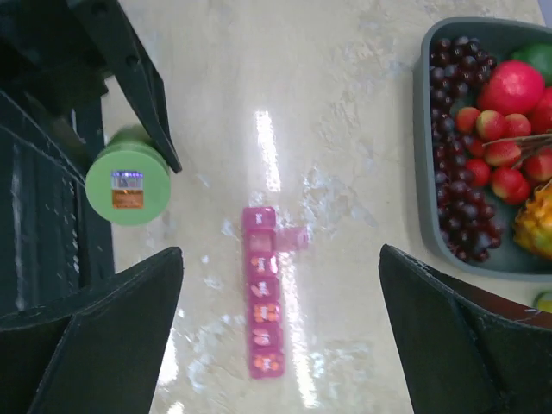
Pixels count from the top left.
Point (253, 102) or point (59, 289), which one's closer?
[A] point (59, 289)
[B] point (253, 102)
=> A
Give the depth of point (191, 122) relative to the camera.
[A] 929 mm
[B] 453 mm
=> B
depth of point (224, 182)
[A] 208 mm
[B] 944 mm
[C] 443 mm
=> C
What distance separates point (333, 238) from the camera?
[A] 1575 mm
[B] 839 mm
[C] 238 mm
[D] 446 mm
=> D
depth of point (189, 333)
[A] 1737 mm
[B] 3596 mm
[C] 839 mm
[D] 405 mm
=> D
Estimate the camera's range to point (323, 391).
[A] 260 mm
[B] 410 mm
=> B
